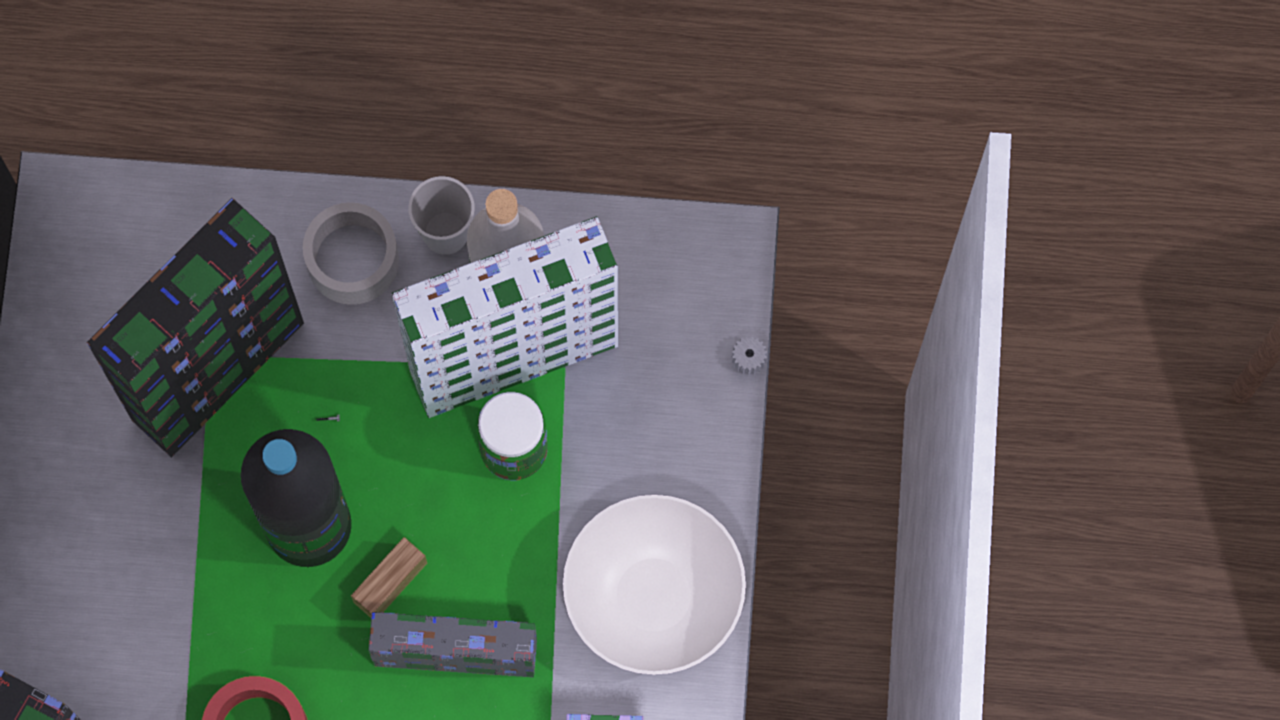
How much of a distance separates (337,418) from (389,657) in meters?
0.269

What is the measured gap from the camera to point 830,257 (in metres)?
4.396

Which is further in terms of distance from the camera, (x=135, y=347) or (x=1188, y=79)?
(x=1188, y=79)

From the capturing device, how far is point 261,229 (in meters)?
3.263

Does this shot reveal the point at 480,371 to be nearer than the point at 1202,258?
Yes

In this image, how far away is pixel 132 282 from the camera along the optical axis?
3573 mm

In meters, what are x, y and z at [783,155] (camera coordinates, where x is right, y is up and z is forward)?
(0.184, 0.262, 4.430)

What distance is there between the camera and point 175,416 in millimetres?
3429

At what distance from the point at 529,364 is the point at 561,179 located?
3.157 ft

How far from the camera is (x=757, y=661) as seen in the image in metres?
4.263

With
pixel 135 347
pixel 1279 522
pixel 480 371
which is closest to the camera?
pixel 135 347

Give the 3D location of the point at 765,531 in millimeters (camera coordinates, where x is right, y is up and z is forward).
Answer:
(156, -214, 4305)

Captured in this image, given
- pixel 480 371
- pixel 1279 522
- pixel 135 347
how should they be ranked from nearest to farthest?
pixel 135 347, pixel 480 371, pixel 1279 522

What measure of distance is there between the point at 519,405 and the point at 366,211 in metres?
0.281

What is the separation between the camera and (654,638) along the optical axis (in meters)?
3.475

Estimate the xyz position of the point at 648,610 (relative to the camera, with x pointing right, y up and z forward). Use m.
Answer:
(0.009, -0.253, 3.484)

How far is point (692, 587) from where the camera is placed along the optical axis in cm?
349.0

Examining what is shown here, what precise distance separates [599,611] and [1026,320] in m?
1.089

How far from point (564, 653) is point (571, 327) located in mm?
333

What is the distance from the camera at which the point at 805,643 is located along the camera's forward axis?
4.269 metres

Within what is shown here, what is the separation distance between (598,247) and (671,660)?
1.464ft

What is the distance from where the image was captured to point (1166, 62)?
175.78 inches
